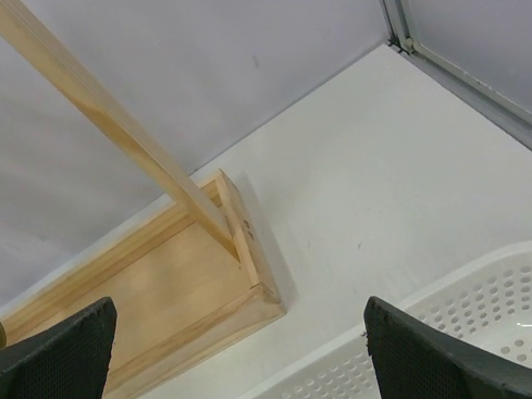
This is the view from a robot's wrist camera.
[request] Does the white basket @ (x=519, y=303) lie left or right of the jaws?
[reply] Right, as far as I can tell.
